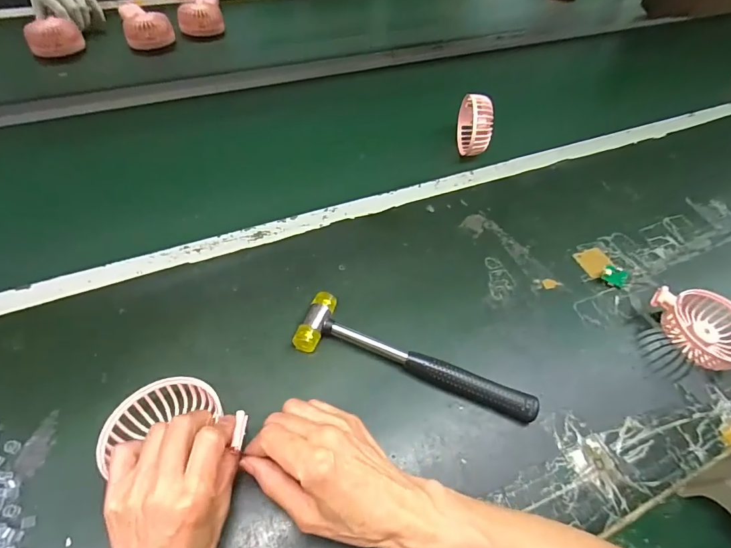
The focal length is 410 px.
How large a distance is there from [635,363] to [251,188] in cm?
70.1

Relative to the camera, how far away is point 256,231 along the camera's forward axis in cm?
50.8

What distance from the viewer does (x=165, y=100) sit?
74.3 centimetres

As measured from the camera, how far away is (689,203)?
2.045 ft

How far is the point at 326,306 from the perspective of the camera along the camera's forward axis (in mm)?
416

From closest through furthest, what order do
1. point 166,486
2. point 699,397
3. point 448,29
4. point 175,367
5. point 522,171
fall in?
point 166,486
point 175,367
point 699,397
point 522,171
point 448,29

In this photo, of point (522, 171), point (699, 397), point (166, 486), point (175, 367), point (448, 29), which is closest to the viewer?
point (166, 486)

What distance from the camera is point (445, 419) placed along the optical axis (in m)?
0.385

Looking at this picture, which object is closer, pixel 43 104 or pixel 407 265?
pixel 407 265

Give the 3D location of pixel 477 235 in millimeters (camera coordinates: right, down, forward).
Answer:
(145, -49, 536)

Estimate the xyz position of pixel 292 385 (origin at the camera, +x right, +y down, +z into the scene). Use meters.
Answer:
(-0.070, 0.107, 0.387)

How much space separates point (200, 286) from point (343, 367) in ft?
0.591

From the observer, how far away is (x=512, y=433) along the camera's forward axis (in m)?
0.389

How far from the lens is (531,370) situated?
0.437m

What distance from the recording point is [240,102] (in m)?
0.793

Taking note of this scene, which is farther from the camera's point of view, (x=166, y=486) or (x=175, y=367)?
(x=175, y=367)

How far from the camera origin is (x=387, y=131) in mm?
849

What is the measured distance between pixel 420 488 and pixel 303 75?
0.785 meters

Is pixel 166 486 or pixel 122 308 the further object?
pixel 122 308

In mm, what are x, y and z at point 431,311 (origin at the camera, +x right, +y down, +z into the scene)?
(72, 42, 454)

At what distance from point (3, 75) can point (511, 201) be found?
1.084 metres

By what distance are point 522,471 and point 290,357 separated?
23.8 cm

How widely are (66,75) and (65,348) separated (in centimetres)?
62.0
